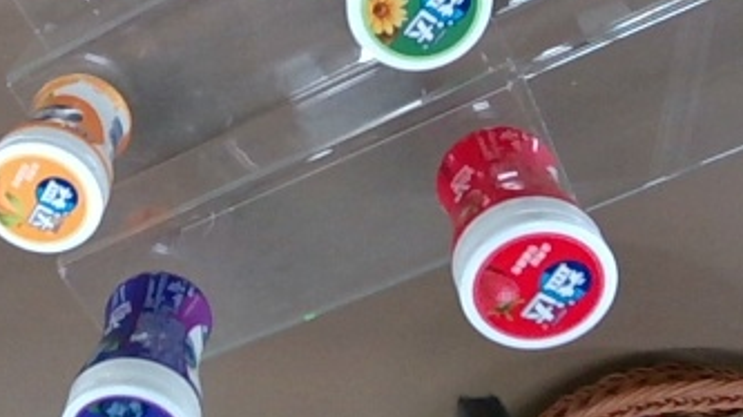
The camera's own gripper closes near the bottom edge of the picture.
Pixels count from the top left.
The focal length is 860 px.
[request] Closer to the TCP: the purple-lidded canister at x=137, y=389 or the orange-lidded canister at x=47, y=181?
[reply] purple-lidded canister
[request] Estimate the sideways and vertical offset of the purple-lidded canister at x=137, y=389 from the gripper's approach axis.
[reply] 0.041 m to the left and 0.076 m down
